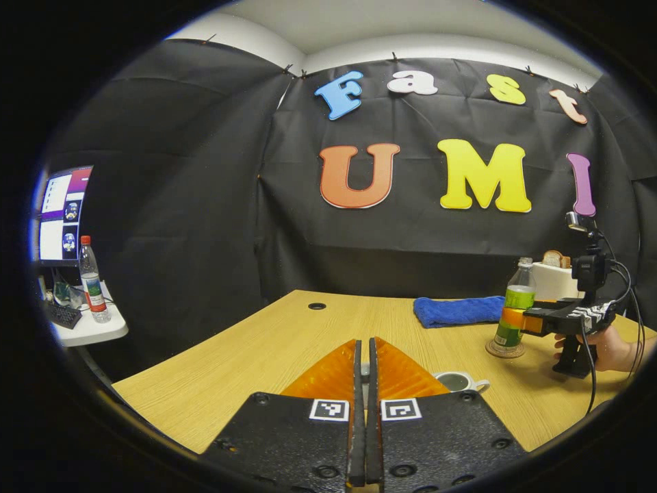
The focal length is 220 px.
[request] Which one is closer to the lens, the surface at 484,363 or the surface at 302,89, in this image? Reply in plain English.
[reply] The surface at 484,363 is nearer.
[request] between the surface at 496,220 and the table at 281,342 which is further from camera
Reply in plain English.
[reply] The more distant is the surface at 496,220.
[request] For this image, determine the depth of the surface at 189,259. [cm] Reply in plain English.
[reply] It's roughly 70.0 centimeters from the lens.
